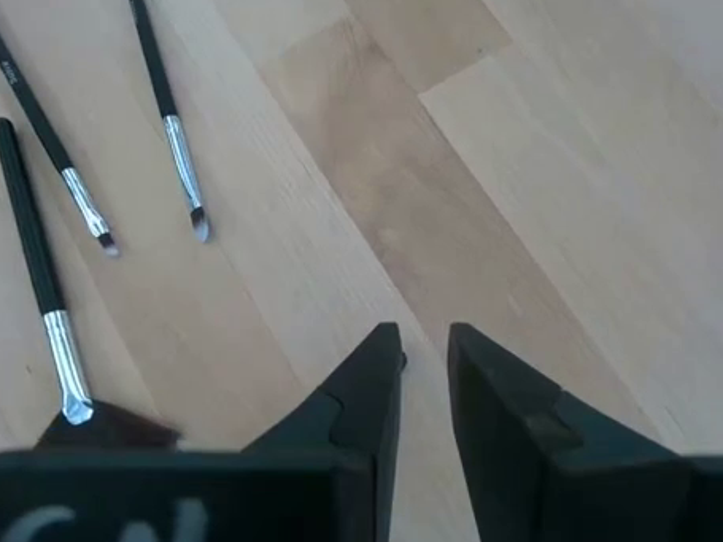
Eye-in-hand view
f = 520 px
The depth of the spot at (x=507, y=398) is 0.07 m.
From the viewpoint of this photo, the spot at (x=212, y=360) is 0.18 m away.
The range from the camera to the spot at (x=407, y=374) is 0.18 m.
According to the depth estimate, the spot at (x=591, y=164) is 0.19 m from the camera.
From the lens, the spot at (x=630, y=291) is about 0.18 m away.
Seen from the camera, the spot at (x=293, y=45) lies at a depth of 0.21 m.
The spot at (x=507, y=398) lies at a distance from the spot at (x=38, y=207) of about 0.20 m.
